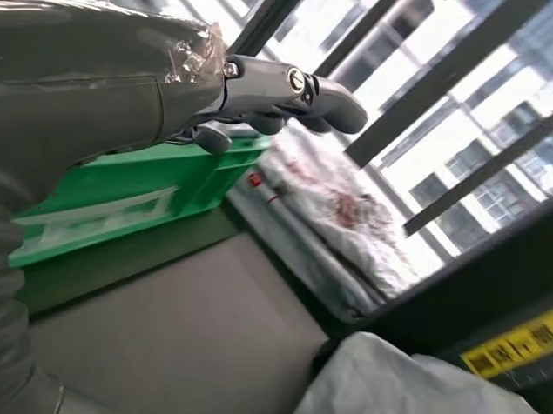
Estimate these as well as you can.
(1) I want the depth gap: how far behind the spot at (545, 254) is the spot at (340, 250)? Measure in centimetres. No need to be exact. Don't use digits.
Solution: Twenty-three centimetres
(2) What is the distance between the spot at (331, 252) and the spot at (534, 232), measured point to point? Measure in centimetres. No need to be exact. Don't use digits.
Solution: Twenty-five centimetres
(3) So how far away from us is the spot at (331, 252) in this picture? Measure in centimetres. No need to be exact. Don't use digits.
Solution: Forty-nine centimetres
(4) What's the as-the-crow-flies distance from the spot at (286, 248) to the spot at (340, 250)? Measure in centimetres. No need to be exact. Don't use digits.
Solution: Seven centimetres
